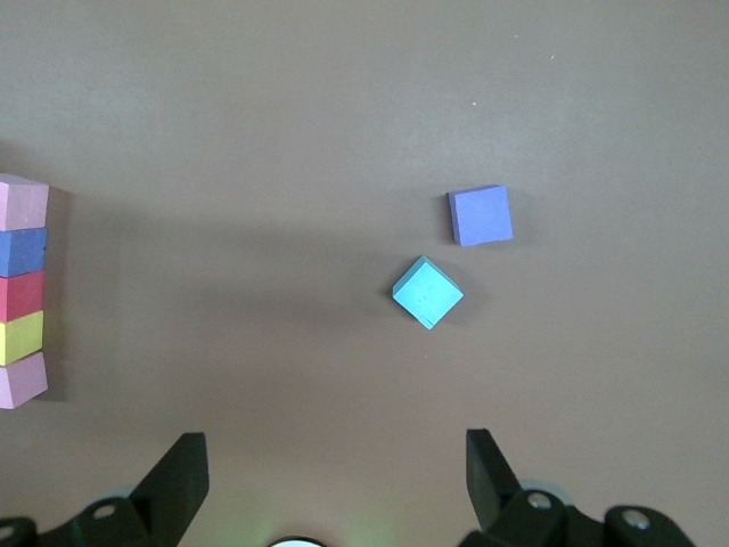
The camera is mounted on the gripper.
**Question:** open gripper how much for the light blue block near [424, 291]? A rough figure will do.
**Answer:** About 3 in.

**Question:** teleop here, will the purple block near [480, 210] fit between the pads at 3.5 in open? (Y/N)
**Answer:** Y.

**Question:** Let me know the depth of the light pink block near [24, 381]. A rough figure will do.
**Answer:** About 24 in.

